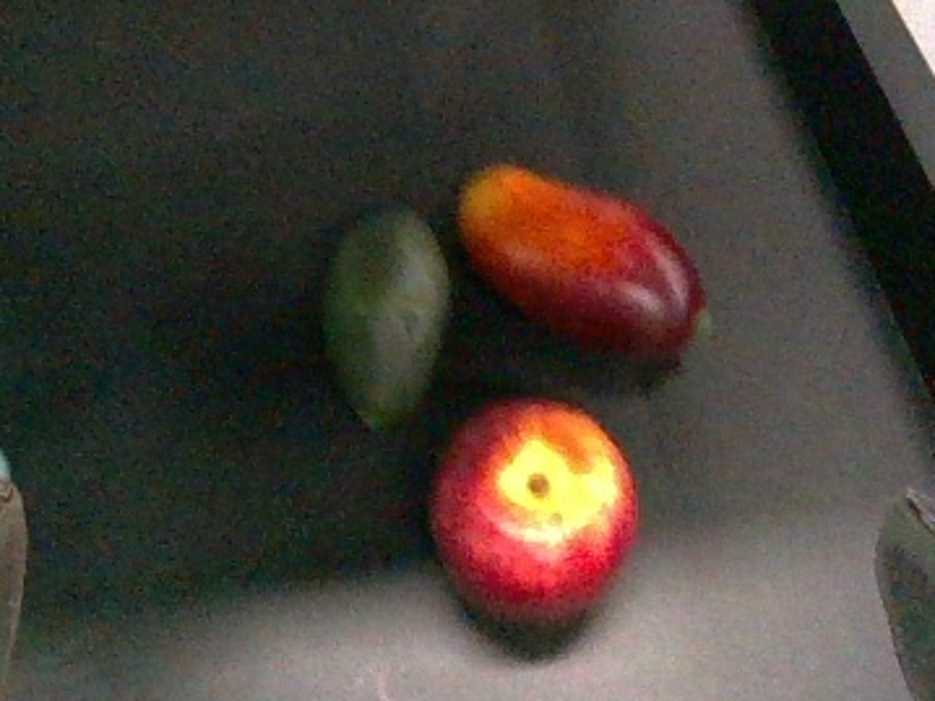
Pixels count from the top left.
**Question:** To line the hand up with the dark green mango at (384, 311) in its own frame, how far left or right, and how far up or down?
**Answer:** Left by 1mm and down by 158mm.

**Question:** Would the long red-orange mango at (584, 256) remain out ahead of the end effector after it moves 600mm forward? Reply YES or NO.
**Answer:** NO.

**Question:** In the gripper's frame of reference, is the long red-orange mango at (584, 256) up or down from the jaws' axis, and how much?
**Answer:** Down by 140mm.

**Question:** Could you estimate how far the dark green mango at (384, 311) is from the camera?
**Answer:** About 440mm.

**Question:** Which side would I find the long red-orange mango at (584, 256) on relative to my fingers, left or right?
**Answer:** Right.

